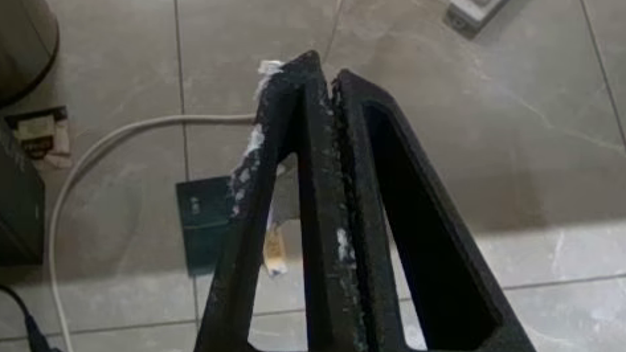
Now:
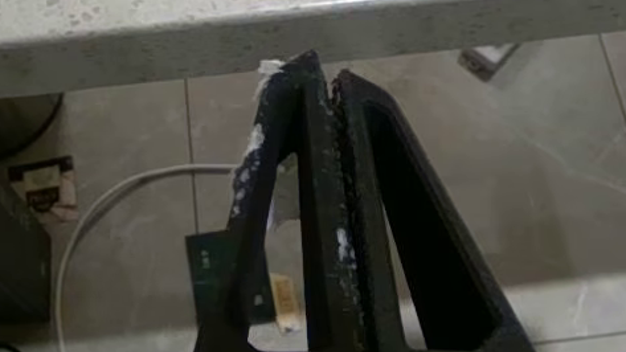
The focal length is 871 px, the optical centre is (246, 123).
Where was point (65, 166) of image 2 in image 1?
[59, 115]
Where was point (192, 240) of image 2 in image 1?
[182, 187]
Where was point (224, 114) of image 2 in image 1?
[215, 68]
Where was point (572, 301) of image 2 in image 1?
[550, 248]
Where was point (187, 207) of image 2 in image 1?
[178, 156]
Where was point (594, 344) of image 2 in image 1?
[572, 289]
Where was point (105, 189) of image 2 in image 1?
[98, 138]
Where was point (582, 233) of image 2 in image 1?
[561, 184]
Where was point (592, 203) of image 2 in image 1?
[571, 156]
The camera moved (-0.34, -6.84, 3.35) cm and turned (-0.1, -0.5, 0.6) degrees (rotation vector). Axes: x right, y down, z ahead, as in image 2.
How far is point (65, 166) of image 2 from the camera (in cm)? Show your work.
In image 1: (59, 115)
Lens distortion: small
Corrected for the turn = (59, 115) rotated by (0.1, 0.5, -0.6) degrees = (67, 115)
Parallax in y = 115 - 166 = -51 px
Pixels from centre = 115 - 123 = -8 px
Depth = (focal length × move down - pixels from centre × move ahead) / parallax = (871 × (-6.84) - (-8) × 3.35) / (-51) = (-5957.64 - (-26.8)) / (-51) = -5930.84 / (-51) = 116.3 cm
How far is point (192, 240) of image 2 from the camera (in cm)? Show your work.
In image 1: (182, 187)
Lens distortion: small
Corrected for the turn = (182, 187) rotated by (0.1, 0.5, -0.6) degrees = (190, 186)
Parallax in y = 186 - 240 = -54 px
Pixels from centre = 186 - 123 = 63 px
Depth = (focal length × move down - pixels from centre × move ahead) / parallax = (871 × (-6.84) - 63 × 3.35) / (-54) = (-5957.64 - 211.05) / (-54) = -6168.69 / (-54) = 114.2 cm
